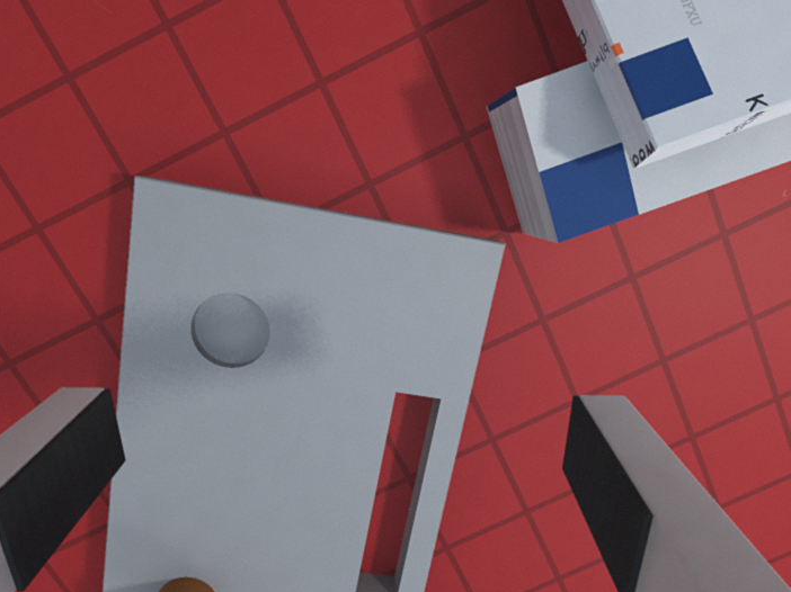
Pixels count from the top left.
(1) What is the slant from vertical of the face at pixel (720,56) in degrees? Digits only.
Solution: 71
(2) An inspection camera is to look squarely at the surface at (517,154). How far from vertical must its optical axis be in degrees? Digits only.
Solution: 90
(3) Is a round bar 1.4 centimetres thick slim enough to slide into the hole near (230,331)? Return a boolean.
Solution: True
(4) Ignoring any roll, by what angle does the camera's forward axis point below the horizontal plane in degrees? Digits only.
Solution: 77
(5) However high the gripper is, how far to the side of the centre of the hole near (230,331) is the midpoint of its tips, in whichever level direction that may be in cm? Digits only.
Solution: 3.4
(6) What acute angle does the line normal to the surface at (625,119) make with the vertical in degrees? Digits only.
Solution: 90
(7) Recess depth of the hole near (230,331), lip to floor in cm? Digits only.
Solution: 0.4
